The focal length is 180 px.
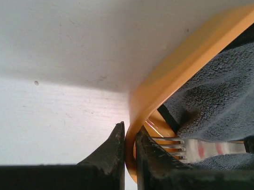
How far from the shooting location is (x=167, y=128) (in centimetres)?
18.1

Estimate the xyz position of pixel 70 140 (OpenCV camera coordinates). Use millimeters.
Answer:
(-61, 49, 193)

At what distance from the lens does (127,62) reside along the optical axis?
162 millimetres

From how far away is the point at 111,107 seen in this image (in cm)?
18.0

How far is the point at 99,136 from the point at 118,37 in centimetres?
10.3

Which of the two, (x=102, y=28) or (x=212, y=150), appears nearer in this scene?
(x=102, y=28)

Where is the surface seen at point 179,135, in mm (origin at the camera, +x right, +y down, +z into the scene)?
(50, 39, 176)

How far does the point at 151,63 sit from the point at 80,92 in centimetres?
6.9

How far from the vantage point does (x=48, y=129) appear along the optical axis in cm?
18.4

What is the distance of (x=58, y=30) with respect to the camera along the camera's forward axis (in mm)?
146

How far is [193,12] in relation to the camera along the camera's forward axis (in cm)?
14.9

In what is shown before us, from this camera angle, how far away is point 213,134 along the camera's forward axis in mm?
173

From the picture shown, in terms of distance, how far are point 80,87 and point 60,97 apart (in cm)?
2.1

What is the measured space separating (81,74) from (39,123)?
6.8 cm

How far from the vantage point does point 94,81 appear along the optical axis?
0.547ft

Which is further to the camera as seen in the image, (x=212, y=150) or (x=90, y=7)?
(x=212, y=150)

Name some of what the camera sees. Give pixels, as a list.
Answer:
- fork [174,147]
